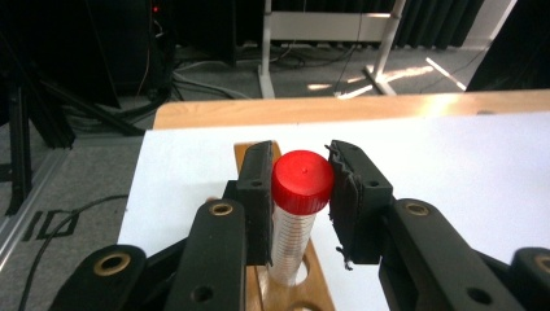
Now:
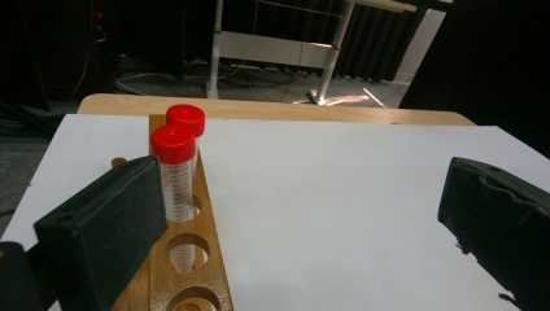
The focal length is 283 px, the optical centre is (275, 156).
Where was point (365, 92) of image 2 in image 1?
[428, 63]
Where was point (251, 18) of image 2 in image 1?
out of view
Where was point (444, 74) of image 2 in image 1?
[536, 36]
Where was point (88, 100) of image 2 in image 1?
[162, 111]
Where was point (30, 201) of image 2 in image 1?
[129, 227]
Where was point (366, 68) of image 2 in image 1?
[429, 34]
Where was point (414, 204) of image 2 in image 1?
[524, 220]
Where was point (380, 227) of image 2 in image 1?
[485, 251]
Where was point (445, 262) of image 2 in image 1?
out of view
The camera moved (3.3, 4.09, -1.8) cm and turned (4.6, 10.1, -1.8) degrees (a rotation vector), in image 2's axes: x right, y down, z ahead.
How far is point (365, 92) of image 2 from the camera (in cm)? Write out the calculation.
Same point in image 1: (428, 63)
Lens distortion: small
Without the rotation = (428, 63) rotated by (-4.6, -10.1, 1.8) degrees = (368, 97)
Disparity in y = 97 - 92 = 5 px, too small to triangulate
Depth by eye ≈ 233.8 cm
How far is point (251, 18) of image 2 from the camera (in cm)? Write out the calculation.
Same point in image 1: out of view, so can't triangulate
Depth by eye ≈ 184.9 cm
